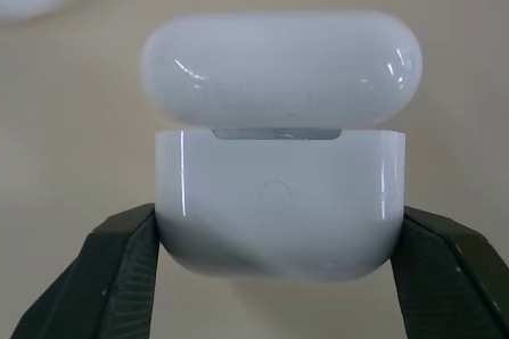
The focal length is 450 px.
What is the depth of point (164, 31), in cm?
8.2
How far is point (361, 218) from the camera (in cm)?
8.4
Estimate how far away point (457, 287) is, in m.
0.07
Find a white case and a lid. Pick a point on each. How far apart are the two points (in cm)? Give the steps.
White case: at (280, 215), depth ≈ 8.5 cm
Lid: at (280, 67), depth ≈ 7.8 cm
Difference across the image ≈ 2.6 cm
Depth difference = 8.5 - 7.8 = 0.7 cm
Distance = √(difference across the image² + depth difference²) = √(2.6² + 0.7²) = 2.7 cm
